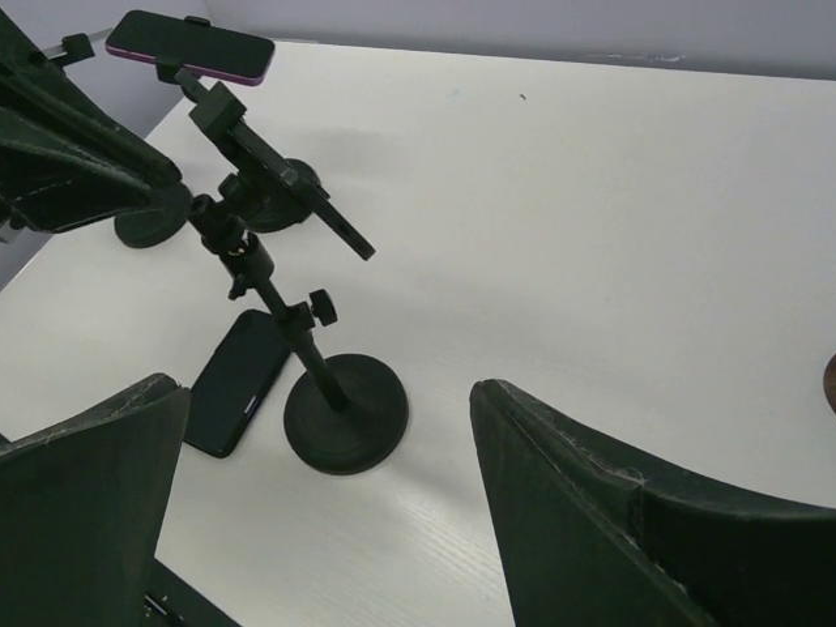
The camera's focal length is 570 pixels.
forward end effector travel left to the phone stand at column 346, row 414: 165 mm
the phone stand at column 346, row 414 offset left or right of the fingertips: 11 mm to the right
